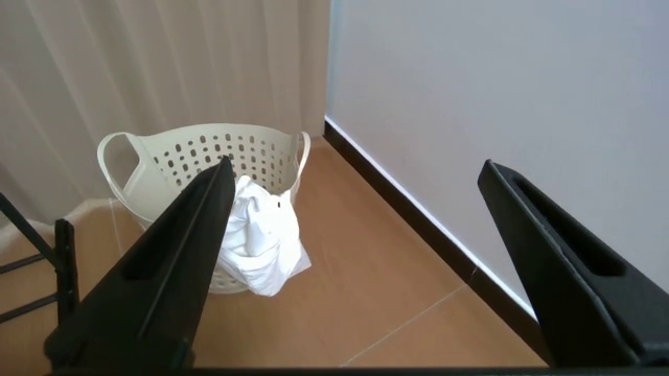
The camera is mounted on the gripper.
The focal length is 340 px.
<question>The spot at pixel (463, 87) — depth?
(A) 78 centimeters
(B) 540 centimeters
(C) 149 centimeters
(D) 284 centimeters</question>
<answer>A</answer>
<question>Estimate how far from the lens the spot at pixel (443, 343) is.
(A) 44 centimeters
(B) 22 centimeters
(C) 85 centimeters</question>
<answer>C</answer>
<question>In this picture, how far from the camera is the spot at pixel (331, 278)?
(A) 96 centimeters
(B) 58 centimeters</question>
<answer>A</answer>
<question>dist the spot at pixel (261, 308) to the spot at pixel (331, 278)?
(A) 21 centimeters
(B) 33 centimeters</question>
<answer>A</answer>
